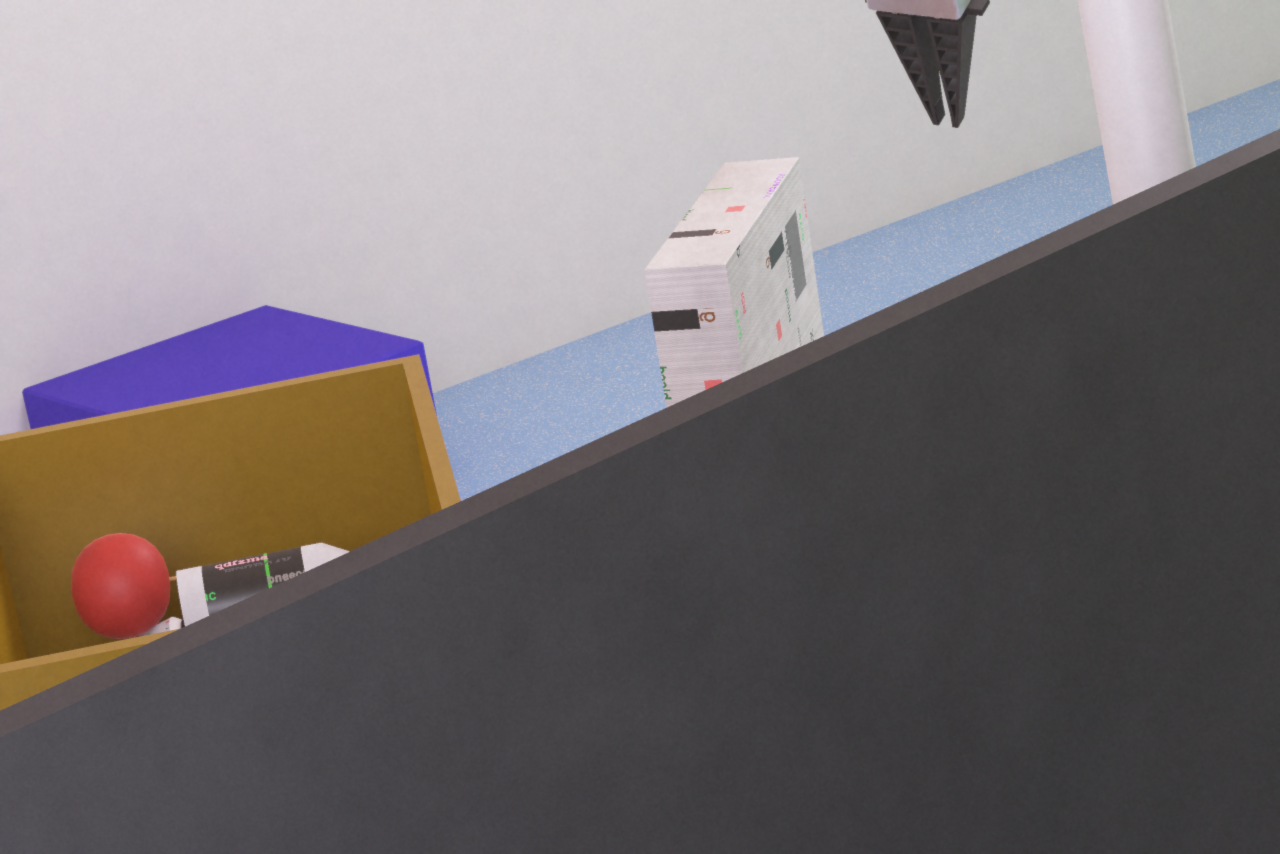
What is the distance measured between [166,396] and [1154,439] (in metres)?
3.03

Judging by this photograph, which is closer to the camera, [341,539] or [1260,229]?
[1260,229]

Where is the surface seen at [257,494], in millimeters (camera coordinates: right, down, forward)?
(-249, 44, 2182)

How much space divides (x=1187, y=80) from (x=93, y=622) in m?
3.95

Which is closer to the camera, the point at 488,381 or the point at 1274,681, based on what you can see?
the point at 1274,681

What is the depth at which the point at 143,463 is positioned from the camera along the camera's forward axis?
2.16 meters

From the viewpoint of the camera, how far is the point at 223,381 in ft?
14.64

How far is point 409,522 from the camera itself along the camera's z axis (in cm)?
220.4

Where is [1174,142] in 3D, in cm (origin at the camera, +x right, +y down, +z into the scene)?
(33.8, -18.0, 212.5)

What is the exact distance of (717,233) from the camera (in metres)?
2.14

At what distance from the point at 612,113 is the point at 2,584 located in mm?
2982

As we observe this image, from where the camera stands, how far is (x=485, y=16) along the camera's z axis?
15.992 feet

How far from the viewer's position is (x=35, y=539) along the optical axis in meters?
2.17

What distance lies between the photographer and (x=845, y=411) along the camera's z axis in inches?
55.09

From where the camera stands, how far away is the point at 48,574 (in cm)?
217.9

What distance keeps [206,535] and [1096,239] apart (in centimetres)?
86.4

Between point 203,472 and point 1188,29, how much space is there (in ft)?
12.41

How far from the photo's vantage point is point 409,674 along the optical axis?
4.153 ft

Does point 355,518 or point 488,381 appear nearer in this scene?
point 355,518

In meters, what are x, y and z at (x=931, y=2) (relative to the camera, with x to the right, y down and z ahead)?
(0.212, -0.309, 2.443)

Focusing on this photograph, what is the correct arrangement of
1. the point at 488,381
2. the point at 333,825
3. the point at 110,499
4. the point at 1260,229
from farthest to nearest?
the point at 488,381 > the point at 110,499 > the point at 1260,229 > the point at 333,825

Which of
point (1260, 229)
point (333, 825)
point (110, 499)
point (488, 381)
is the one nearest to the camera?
point (333, 825)

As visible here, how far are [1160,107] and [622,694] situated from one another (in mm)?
901
